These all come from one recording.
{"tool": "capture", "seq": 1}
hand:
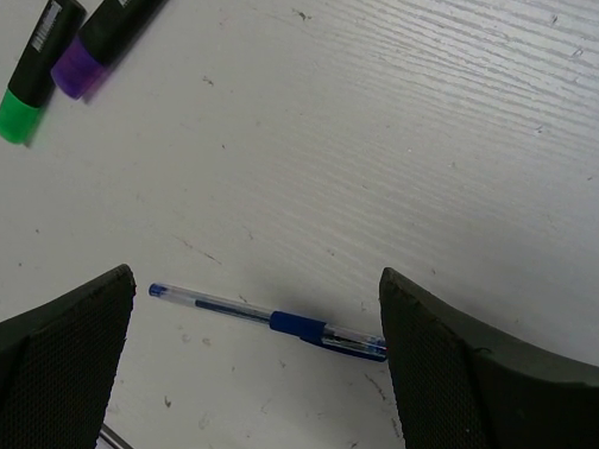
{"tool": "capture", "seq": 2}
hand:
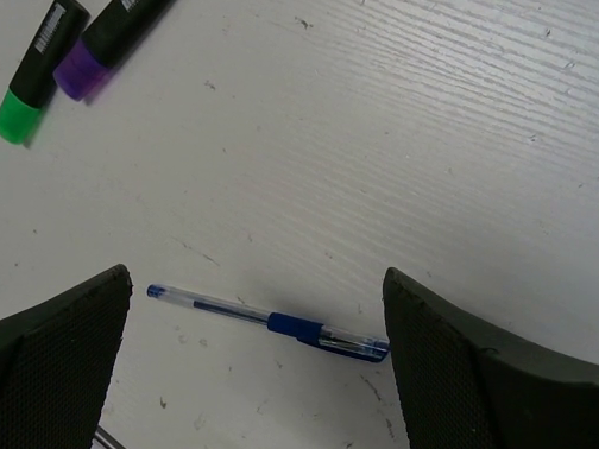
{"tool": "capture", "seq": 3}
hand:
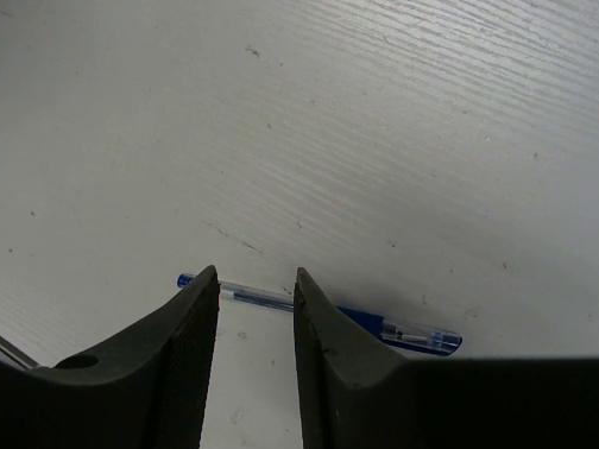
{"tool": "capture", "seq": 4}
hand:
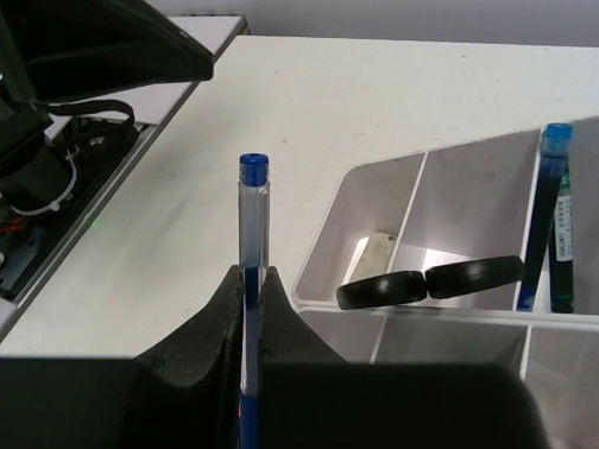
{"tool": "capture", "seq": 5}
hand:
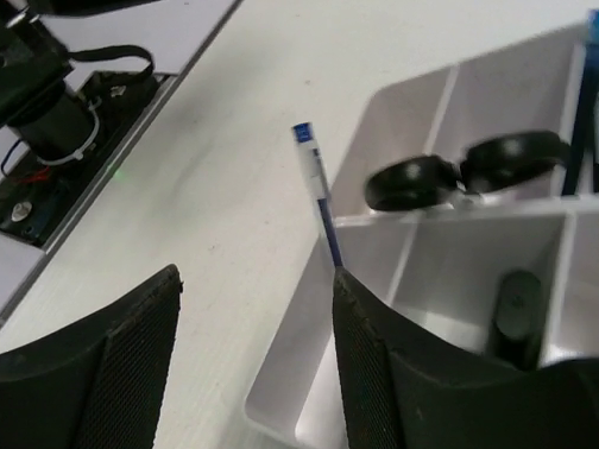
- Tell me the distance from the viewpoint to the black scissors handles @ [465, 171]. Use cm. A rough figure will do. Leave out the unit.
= 15
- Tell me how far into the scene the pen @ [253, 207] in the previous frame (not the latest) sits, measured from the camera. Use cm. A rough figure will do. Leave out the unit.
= 13
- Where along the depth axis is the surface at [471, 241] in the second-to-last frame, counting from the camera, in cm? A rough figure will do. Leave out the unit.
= 29
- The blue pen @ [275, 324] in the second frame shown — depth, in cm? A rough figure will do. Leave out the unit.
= 25
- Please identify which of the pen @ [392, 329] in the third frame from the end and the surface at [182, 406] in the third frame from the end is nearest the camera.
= surface at [182, 406] in the third frame from the end
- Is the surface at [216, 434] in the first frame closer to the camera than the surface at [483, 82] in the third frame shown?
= no
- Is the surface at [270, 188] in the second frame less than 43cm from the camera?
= yes
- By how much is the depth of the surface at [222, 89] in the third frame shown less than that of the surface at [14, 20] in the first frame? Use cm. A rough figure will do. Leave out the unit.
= 8
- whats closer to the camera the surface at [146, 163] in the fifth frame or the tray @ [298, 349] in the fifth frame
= tray @ [298, 349] in the fifth frame
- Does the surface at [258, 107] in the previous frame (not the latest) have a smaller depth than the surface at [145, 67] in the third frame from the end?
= no
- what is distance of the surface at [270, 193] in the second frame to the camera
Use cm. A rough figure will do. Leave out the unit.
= 25
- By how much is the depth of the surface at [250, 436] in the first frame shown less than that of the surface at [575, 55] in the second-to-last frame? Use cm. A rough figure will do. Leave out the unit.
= 13
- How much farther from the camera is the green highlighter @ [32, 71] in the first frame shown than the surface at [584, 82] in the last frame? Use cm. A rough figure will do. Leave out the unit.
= 10
